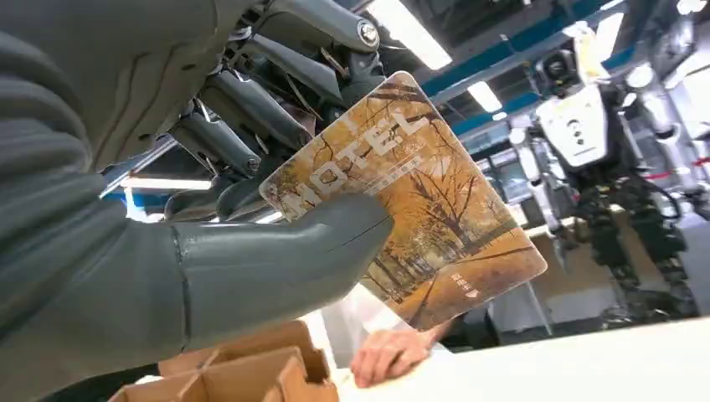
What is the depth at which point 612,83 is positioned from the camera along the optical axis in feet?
5.348

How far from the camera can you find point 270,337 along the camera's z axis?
0.888 feet

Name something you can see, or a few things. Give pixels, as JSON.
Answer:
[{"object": "card", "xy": [427, 218]}]

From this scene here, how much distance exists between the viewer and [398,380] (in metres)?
0.480

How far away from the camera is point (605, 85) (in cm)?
163.2

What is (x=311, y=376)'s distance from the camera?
25.6 centimetres

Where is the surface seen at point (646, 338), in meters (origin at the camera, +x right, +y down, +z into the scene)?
(0.298, 0.138, 0.374)

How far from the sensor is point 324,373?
25.5cm

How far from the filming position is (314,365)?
0.841ft

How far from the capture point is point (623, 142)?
1.611m
